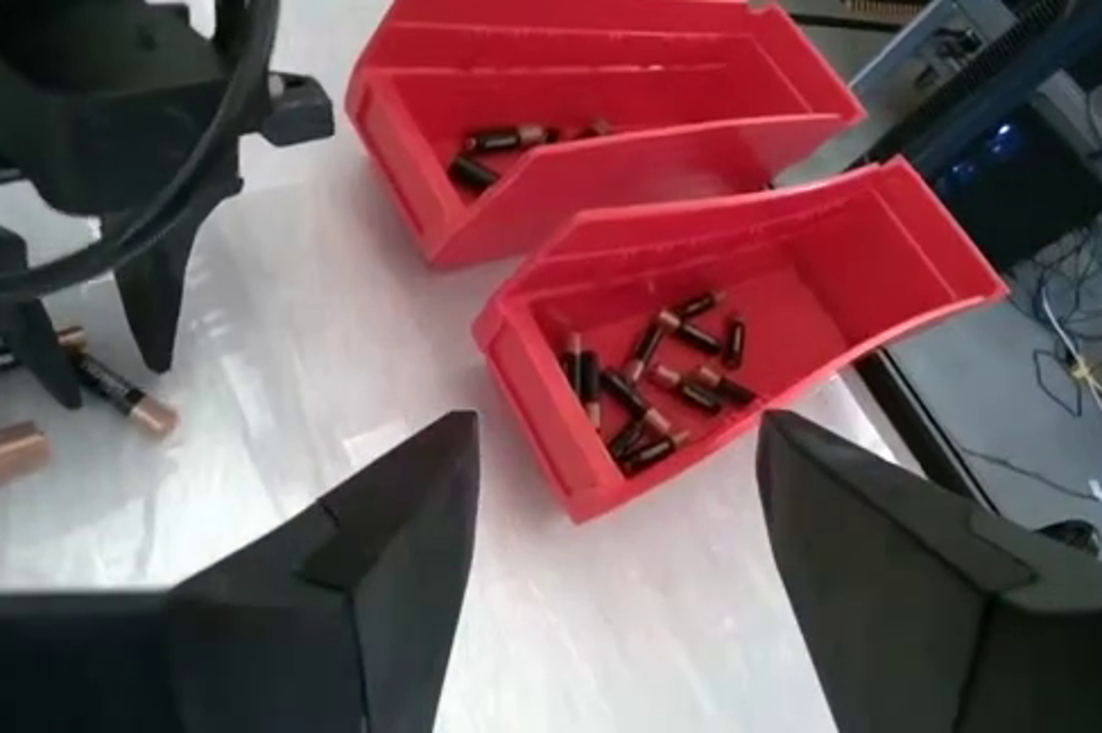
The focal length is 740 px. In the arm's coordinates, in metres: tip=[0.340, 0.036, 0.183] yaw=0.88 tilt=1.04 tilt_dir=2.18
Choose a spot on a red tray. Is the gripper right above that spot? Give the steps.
Red tray: pixel (842, 261)
Spot straight below the gripper: (354, 667)
Error right in the image ≈ 0.273 m
Error up in the image ≈ 0.262 m
Image right, in the arm's axes = (cos(yaw), sin(yaw)) = (cos(0.88), sin(0.88)) = (0.637, 0.771)
Image up, in the arm's axes = (-sin(yaw), cos(yaw)) = (-0.771, 0.637)
Move = error right × image right + error up × image up = 0.273 × (0.637, 0.771) + 0.262 × (-0.771, 0.637) = (-0.028, 0.377) m
New position = tip + move = (0.340, 0.036) + (-0.028, 0.377) = (0.312, 0.413) m
Length of the move = √((-0.028)² + 0.377²) = 0.378 m
Lined up (within 0.02 m)? 0.378 ≥ 0.02, so no
